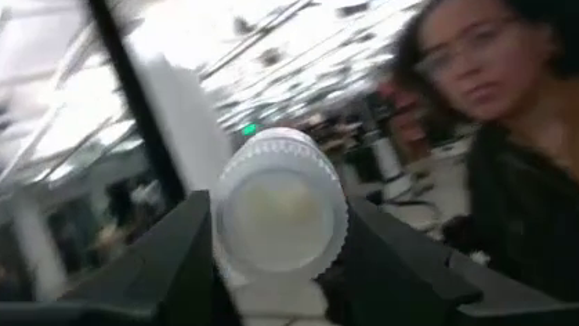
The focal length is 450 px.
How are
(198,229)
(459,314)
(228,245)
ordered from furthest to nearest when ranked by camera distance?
(228,245)
(198,229)
(459,314)

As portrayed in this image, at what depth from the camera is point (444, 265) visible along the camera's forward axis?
0.241 feet

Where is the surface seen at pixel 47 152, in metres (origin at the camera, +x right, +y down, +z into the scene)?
(-2.239, -0.091, 3.902)

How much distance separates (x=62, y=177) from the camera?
3913mm

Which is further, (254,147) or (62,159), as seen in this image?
(62,159)

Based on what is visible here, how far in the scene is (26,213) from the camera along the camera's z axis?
378.9 centimetres

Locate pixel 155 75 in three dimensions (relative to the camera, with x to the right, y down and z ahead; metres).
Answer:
(-1.064, -0.694, 3.411)

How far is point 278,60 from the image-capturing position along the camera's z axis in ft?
14.039

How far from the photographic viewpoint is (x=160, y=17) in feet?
12.051

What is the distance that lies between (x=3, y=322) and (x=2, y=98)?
442.3 centimetres

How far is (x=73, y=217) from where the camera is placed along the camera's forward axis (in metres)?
3.863

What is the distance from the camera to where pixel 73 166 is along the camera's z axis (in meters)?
3.948

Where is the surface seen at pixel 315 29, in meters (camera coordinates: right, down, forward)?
(0.237, -1.262, 4.213)

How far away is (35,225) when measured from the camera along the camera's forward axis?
3786mm

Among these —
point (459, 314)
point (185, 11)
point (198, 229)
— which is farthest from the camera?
point (185, 11)

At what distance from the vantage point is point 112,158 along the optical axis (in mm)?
4020

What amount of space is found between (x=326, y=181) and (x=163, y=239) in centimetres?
4.0

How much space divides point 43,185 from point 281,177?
14.412 ft

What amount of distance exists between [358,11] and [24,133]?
131.07 inches

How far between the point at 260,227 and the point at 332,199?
0.057ft

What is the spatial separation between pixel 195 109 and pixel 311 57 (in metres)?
1.375

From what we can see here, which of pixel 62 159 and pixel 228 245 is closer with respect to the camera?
pixel 228 245
